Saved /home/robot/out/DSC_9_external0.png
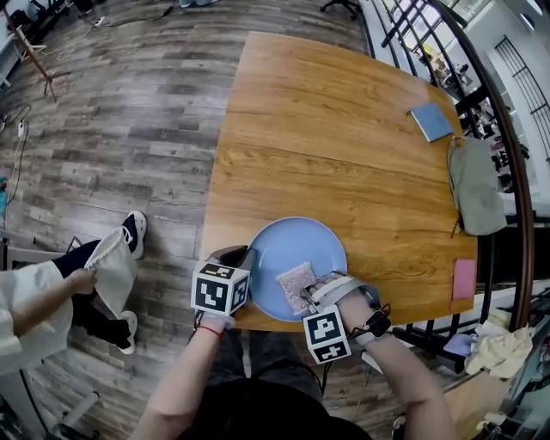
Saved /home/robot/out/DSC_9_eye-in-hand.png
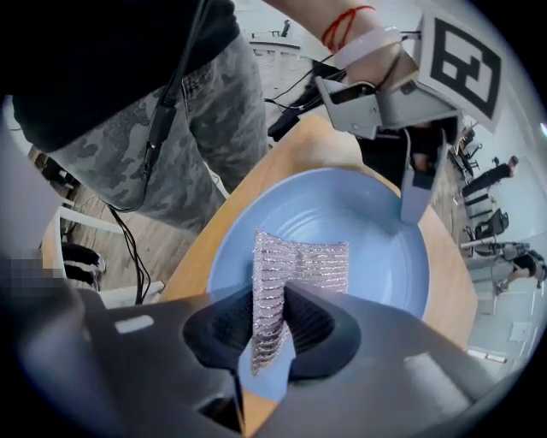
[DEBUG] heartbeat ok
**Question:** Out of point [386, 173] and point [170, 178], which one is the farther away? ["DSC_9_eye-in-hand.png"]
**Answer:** Point [170, 178].

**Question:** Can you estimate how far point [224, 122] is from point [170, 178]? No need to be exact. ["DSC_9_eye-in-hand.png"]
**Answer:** 16 cm.

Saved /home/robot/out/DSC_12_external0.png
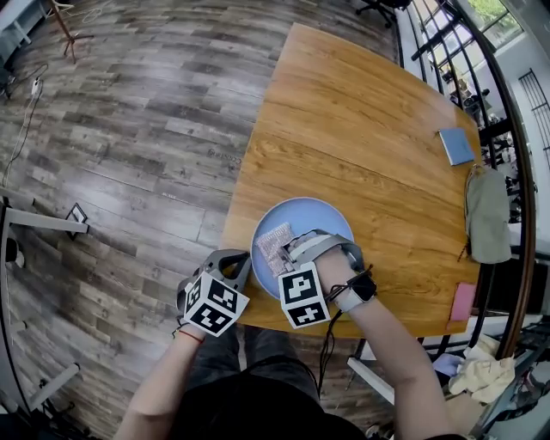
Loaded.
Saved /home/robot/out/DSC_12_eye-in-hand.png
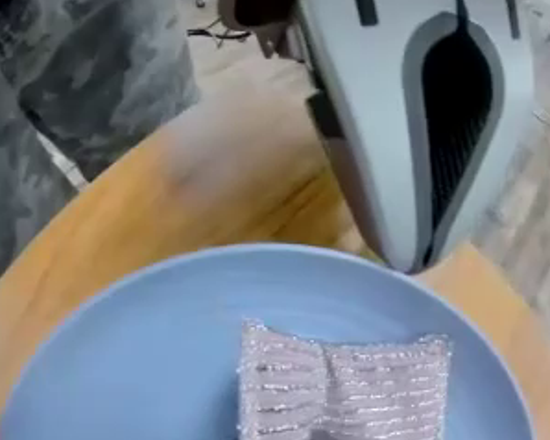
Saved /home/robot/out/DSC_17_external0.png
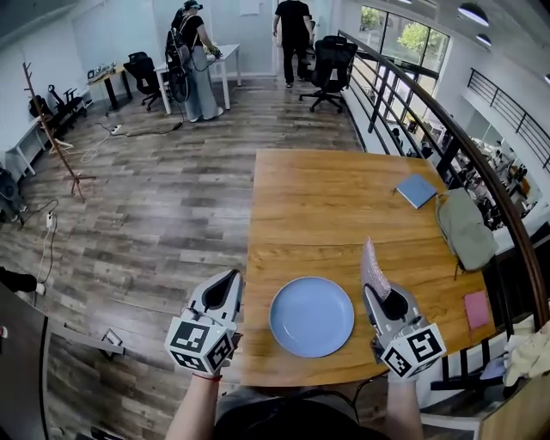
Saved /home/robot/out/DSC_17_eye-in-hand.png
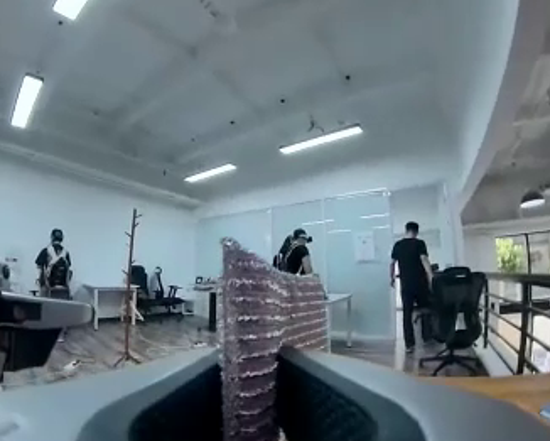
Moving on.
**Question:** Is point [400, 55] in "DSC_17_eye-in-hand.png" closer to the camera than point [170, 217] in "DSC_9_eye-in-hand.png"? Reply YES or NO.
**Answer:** NO.

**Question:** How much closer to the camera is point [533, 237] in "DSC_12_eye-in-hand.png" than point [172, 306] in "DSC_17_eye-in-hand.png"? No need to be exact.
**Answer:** 412 cm.

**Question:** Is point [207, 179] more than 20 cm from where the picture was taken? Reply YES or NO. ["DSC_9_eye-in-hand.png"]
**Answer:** YES.

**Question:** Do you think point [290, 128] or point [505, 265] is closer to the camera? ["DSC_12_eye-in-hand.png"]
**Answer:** Point [290, 128].

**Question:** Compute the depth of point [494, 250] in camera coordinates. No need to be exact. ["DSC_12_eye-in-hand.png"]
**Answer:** 104 cm.

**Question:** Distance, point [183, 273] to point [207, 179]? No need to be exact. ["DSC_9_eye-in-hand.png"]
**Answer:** 25 cm.

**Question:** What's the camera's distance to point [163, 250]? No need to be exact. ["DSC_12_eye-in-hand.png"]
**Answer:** 15 cm.

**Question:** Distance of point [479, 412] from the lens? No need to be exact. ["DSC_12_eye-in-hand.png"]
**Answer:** 11 cm.

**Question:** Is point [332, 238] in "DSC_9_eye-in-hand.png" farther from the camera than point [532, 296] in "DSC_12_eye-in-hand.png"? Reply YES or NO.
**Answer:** NO.

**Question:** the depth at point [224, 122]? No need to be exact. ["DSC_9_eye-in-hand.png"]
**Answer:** 23 cm.

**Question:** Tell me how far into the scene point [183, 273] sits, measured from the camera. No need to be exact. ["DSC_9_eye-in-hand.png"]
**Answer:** 12 cm.

